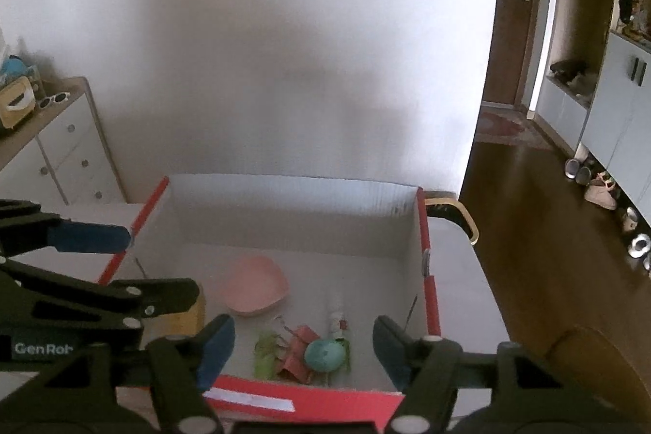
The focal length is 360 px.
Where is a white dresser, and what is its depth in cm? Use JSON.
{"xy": [66, 150], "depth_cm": 90.3}
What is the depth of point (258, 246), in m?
0.43
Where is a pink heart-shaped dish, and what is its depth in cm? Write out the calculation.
Location: (255, 286)
Edge pixels: (223, 300), (281, 270)
Size in pixels = √((281 - 223)² + (300 - 270)²) = 65 px
Real size ≈ 6.9 cm
Distance = focal length × real size / size in pixels = 360 × 6.9 / 65 = 38.2 cm
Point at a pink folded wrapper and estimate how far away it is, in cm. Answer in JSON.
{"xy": [299, 356], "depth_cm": 31.6}
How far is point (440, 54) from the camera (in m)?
0.90
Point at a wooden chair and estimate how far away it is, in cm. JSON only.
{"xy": [454, 208], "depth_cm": 121.1}
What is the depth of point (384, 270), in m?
0.40
